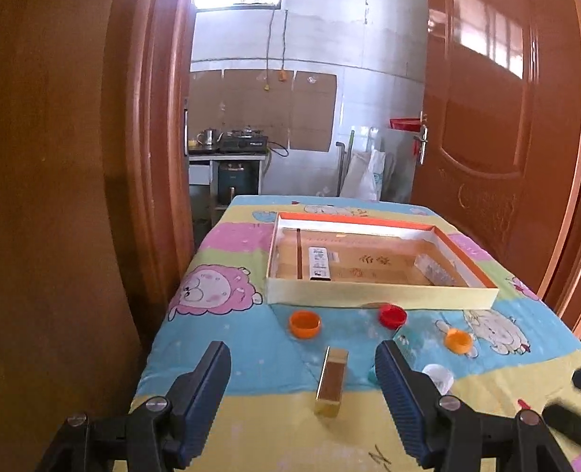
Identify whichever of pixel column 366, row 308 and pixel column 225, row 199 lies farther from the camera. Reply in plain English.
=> Looks like pixel column 225, row 199.
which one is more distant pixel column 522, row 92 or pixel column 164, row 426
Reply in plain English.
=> Pixel column 522, row 92 is farther.
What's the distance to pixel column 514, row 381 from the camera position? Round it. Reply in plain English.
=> Estimated at 19 cm.
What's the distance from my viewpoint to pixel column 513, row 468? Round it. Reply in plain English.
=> The camera is 4 cm from pixel column 513, row 468.
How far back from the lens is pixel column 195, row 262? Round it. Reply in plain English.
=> Roughly 38 cm from the viewpoint.
